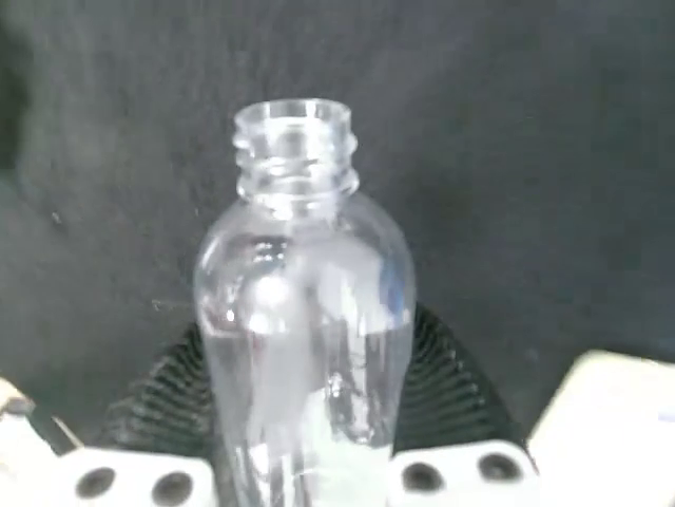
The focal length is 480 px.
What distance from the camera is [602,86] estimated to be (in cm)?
14.4

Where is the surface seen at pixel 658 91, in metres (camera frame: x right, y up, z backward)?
(0.098, 0.047, -0.144)

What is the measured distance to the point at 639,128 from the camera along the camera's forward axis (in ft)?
0.490

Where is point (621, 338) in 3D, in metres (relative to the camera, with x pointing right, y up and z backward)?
(0.111, -0.035, -0.184)

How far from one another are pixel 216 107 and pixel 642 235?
0.488ft

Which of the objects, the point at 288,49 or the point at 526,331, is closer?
the point at 288,49

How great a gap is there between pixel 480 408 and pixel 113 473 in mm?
65

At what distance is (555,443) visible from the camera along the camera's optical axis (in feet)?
0.671

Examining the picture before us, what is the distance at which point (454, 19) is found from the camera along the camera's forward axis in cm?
13.7

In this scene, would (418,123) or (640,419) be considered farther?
(640,419)

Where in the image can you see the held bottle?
[301, 243]

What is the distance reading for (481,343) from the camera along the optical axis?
18.7 centimetres

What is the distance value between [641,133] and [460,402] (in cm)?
11.3

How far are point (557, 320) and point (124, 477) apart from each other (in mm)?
159

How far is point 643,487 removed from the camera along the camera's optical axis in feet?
0.711

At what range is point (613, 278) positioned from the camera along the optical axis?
0.173m

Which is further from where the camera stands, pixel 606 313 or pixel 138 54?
pixel 606 313

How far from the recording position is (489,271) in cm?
17.3
